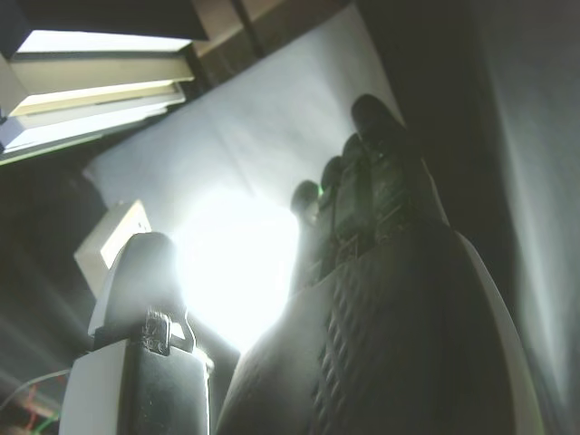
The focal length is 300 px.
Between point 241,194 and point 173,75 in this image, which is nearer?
point 173,75

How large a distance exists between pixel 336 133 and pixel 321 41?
0.096m

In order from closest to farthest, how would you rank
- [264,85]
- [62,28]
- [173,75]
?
1. [62,28]
2. [173,75]
3. [264,85]

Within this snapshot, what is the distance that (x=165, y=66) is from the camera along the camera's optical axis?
246mm

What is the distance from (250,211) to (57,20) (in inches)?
12.11

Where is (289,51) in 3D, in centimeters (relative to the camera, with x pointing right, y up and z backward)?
(-2.3, 19.8, -32.7)

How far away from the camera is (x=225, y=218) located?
0.464 meters

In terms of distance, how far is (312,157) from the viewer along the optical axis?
1.239 ft

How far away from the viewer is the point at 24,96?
0.160 metres

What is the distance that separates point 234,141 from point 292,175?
0.298ft

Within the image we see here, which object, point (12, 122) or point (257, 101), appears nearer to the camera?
point (12, 122)

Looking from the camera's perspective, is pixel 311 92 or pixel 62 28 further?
pixel 311 92

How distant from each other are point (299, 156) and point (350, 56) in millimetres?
124

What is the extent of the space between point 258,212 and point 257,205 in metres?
0.012

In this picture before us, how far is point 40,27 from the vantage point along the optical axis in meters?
0.142

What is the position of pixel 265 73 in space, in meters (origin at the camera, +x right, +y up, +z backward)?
(-0.052, 0.184, -0.347)

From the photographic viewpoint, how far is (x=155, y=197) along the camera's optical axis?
494mm

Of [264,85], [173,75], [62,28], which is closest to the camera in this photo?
[62,28]

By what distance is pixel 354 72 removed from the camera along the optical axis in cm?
32.9

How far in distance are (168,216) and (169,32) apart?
34.1 centimetres

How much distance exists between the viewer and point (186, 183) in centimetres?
46.0

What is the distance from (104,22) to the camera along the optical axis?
6.74 inches

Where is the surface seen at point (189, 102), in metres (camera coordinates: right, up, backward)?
(-0.162, 0.173, -0.400)
